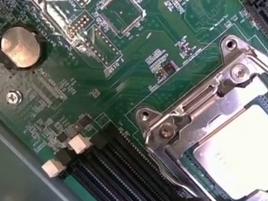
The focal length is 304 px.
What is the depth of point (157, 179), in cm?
16.9
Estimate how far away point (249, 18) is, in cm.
14.2
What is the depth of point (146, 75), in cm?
15.4
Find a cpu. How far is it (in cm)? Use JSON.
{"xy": [247, 151], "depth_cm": 15.4}
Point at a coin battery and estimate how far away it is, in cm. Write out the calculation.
Location: (20, 48)
Endpoints: (6, 30), (37, 61)
Size in pixels = sqrt((37 - 6)^2 + (61 - 30)^2) = 44 px
Actual size: about 2.0 cm
Depth = focal length * actual size / size in pixels = 304 * 2.0 / 44 = 13.8 cm
